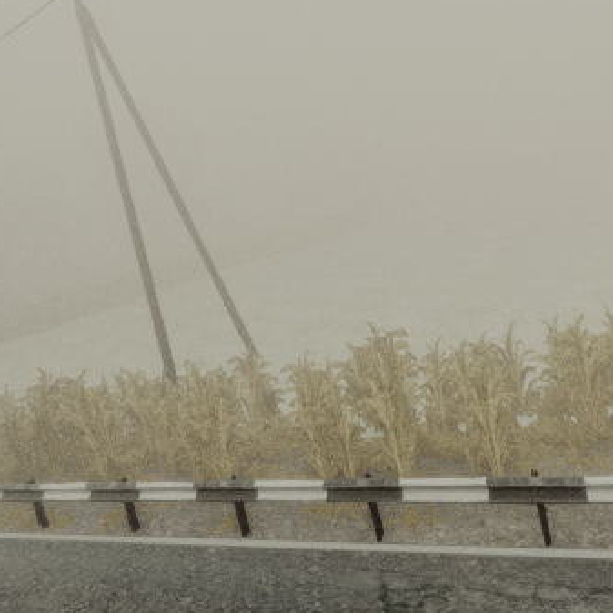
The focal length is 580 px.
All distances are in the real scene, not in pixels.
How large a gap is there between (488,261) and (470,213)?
22.4 m

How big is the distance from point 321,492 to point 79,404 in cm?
621

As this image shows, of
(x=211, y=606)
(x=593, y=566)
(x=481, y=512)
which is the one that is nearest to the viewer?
(x=593, y=566)

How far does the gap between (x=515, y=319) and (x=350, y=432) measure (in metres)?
10.7

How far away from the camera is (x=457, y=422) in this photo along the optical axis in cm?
1112

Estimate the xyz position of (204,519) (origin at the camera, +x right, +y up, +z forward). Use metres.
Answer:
(-1.62, -3.31, 9.33)

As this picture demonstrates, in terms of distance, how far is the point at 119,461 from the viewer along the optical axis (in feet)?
37.2

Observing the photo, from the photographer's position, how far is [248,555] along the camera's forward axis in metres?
7.84

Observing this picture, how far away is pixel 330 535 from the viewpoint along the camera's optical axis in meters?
8.12

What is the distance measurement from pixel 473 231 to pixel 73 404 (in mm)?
31619

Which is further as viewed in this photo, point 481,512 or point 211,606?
point 481,512

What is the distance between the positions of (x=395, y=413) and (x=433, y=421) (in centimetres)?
185

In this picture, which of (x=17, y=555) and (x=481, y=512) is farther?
(x=17, y=555)

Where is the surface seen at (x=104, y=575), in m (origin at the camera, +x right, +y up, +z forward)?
(-2.75, -3.61, 8.04)

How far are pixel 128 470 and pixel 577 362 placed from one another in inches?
333

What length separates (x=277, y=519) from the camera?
8873 millimetres

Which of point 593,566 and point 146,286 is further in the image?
point 146,286

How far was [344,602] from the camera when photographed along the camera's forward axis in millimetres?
6544

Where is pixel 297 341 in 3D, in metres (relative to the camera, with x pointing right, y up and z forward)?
(-0.38, -1.21, 21.60)

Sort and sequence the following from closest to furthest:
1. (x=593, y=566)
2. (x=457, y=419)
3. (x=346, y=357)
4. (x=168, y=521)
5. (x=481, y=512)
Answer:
(x=593, y=566), (x=481, y=512), (x=168, y=521), (x=457, y=419), (x=346, y=357)
